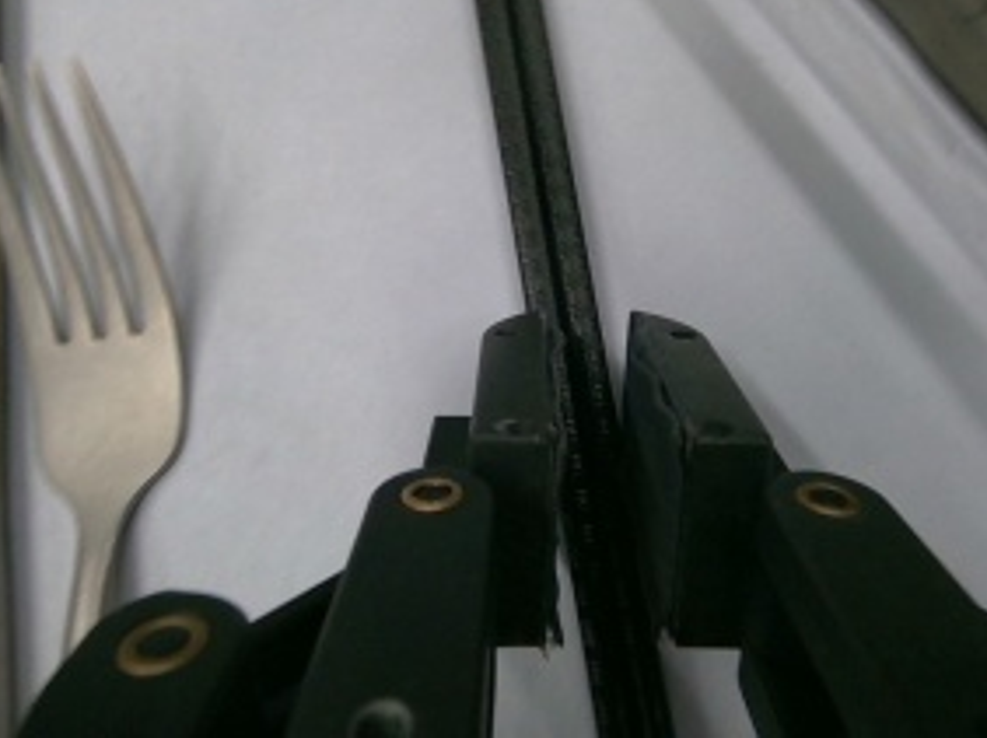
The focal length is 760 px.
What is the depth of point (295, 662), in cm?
5.8
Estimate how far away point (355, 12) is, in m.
0.134
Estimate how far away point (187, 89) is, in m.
0.131
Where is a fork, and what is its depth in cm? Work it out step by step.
Pixel: (96, 316)
Endpoints: (31, 358), (175, 331)
Size in the image = √((175 - 31)² + (358 - 331)²) = 147 px
True size ≈ 2.3 cm
Depth = focal length × true size / size in the image = 760 × 2.3 / 147 = 11.9 cm
